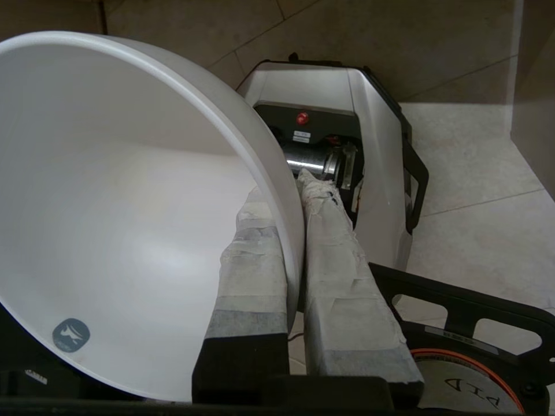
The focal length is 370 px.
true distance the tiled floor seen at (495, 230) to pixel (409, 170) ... 37 cm
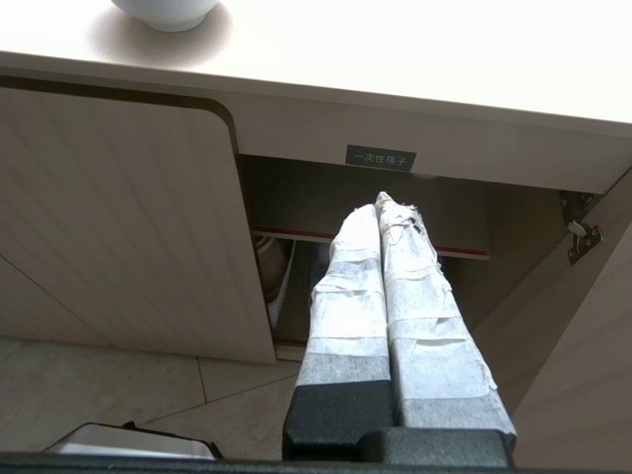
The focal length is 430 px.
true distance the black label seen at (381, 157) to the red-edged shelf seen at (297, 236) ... 37 cm
